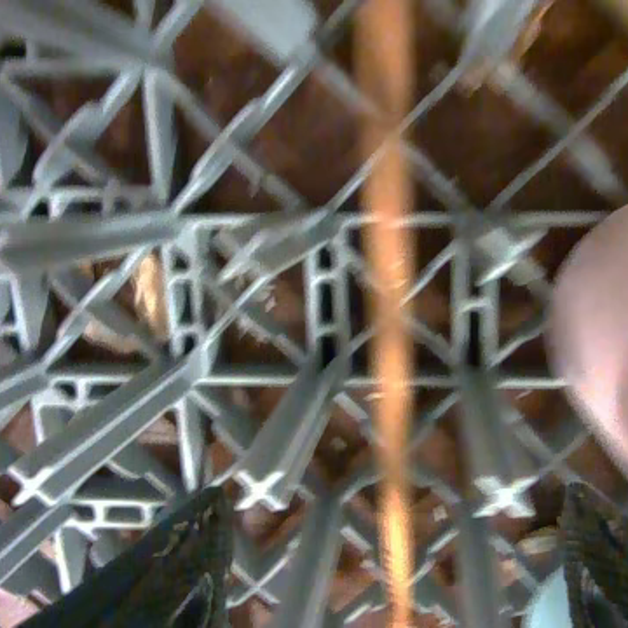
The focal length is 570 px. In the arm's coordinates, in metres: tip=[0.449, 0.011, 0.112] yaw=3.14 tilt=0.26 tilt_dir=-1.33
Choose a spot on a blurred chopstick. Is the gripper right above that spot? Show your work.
Blurred chopstick: at (391, 316)
Where the gripper would land: (417, 352)
Gap right in the picture ≈ -0.009 m
Gap up in the picture ≈ 0.013 m
Picture right, in the arm's axes = (cos(yaw), sin(yaw)) = (cos(3.14), sin(3.14)) = (-1.000, 0.002)
Picture up, in the arm's axes = (-sin(yaw), cos(yaw)) = (-0.002, -1.000)
Move = gap right × picture right + gap up × picture up = -0.009 × (-1.000, 0.002) + 0.013 × (-0.002, -1.000) = (0.009, -0.013) m
Target = tip + move = (0.449, 0.011) + (0.009, -0.013) = (0.458, -0.002) m
Length of the move = √(0.009² + (-0.013)²) = 0.016 m
Lined up (within 0.02 m)? 0.016 < 0.02, so yes
